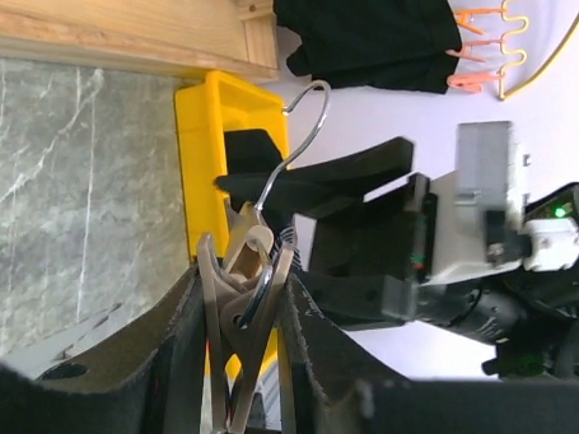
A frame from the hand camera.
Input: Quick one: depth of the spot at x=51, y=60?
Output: About 0.395 m.
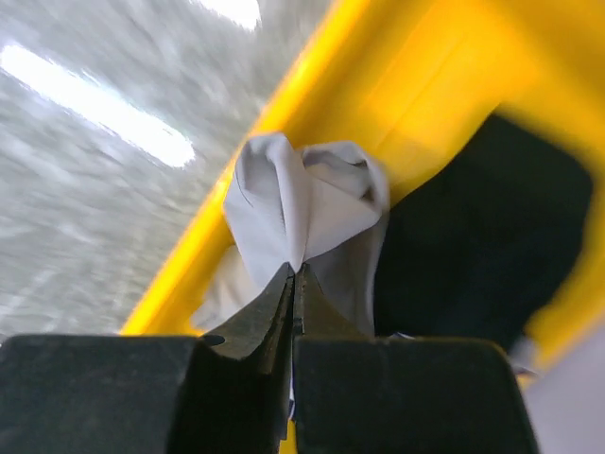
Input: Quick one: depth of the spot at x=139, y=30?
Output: About 0.246 m.
